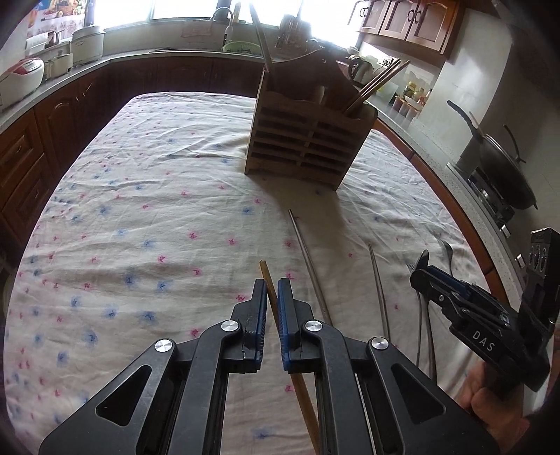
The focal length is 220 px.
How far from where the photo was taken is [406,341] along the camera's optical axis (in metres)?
0.178

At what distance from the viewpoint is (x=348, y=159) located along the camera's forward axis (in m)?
0.273

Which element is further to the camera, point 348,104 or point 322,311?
point 348,104

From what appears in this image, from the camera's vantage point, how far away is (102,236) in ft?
0.566

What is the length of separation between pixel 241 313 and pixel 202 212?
158 millimetres

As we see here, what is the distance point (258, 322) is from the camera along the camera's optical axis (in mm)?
80

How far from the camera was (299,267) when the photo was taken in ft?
0.692

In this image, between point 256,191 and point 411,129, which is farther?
point 411,129

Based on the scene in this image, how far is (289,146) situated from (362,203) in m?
0.145

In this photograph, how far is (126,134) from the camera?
291mm

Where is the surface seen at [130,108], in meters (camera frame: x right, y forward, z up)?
(-0.319, 0.363, 0.279)

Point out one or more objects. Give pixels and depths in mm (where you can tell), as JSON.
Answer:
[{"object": "wooden chopstick", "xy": [266, 277]}, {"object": "floral tablecloth", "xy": [147, 182], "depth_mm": 232}, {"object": "slatted wooden utensil holder", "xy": [304, 144], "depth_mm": 256}]

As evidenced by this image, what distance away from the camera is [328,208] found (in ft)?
0.921

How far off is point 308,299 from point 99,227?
227 mm

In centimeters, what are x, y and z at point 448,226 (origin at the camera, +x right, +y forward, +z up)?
(39.7, 35.7, 0.7)

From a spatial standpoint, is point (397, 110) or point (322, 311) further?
point (397, 110)

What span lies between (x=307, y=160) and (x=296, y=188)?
0.138 ft

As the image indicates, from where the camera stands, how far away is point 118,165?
24.0 centimetres
